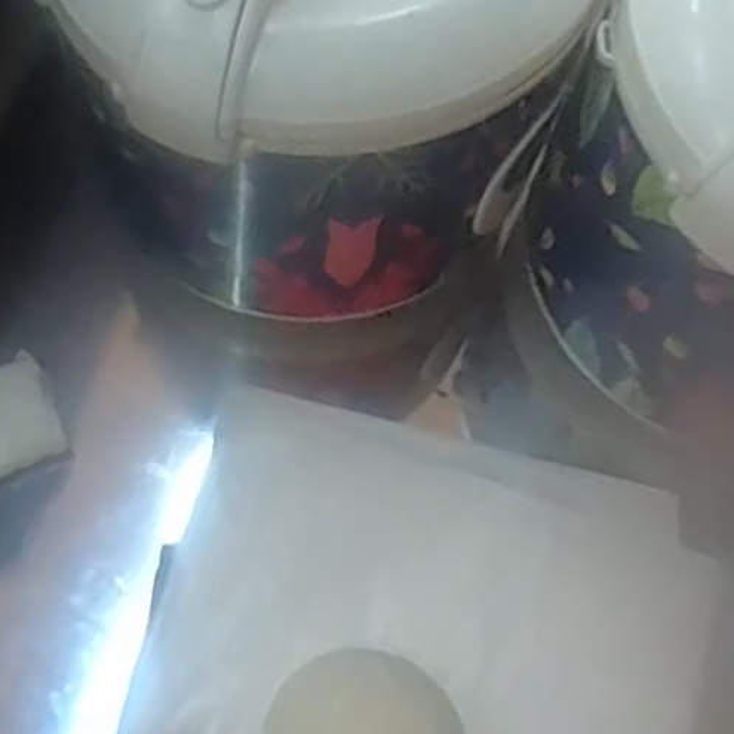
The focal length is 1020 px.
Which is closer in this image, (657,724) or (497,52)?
(497,52)

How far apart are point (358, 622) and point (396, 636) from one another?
2.0cm

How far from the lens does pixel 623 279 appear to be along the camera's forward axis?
481 mm

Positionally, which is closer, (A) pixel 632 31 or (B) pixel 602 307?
(A) pixel 632 31

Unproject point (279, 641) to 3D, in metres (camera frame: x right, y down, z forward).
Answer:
(-0.045, 0.137, 0.511)

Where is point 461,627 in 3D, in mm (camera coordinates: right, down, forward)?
(45, 130, 526)

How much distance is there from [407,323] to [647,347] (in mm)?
152

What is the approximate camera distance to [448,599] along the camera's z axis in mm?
528

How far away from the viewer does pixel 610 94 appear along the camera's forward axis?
0.441 meters

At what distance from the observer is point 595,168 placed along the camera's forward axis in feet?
1.522

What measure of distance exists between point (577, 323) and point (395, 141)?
17.6 cm

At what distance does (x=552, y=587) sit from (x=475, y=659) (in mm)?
54

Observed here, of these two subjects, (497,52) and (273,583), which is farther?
(273,583)

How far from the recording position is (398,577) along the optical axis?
526 mm

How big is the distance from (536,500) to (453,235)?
14.4cm

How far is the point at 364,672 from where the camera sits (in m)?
0.504

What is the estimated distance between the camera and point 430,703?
1.676 feet

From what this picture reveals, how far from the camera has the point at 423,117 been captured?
409mm

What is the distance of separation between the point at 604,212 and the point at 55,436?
299 mm

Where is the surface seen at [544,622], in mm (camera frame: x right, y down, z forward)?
(86, 127, 532)

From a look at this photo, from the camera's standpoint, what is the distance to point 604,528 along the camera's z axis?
54.8 cm
